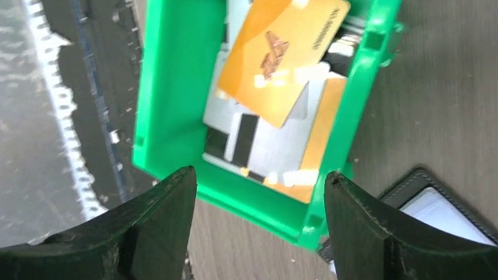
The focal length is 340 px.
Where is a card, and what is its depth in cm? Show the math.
Position in the image: (296, 16)
Endpoints: (242, 25), (314, 65)
Apparent size = sqrt((314 - 242)^2 + (65 - 25)^2) = 82 px
True size ≈ 5.1 cm
Depth = focal length * true size / apparent size = 340 * 5.1 / 82 = 21.1 cm
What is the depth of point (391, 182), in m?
0.226
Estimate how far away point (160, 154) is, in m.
0.216
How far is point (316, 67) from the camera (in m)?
0.201
